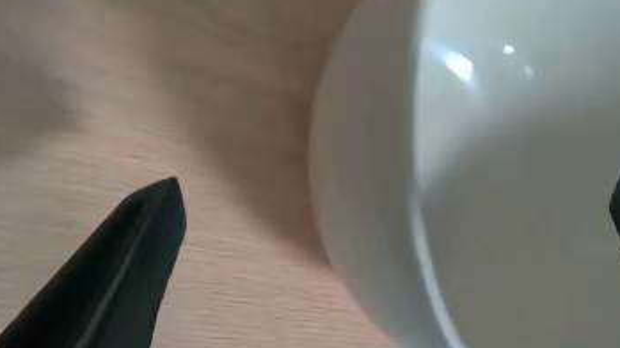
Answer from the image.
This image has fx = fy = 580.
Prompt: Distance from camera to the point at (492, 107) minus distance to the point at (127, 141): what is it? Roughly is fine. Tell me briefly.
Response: Around 7cm, I think.

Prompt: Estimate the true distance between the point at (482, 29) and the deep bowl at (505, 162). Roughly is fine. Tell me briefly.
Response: Close to 5cm.

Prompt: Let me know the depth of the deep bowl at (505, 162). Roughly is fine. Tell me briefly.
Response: About 21cm from the camera.

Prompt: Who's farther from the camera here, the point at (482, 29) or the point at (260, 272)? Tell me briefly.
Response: That would be the point at (482, 29).

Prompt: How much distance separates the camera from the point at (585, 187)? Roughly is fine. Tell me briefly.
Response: Looks like 19cm.

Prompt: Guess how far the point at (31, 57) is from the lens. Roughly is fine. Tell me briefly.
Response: That's 12cm.

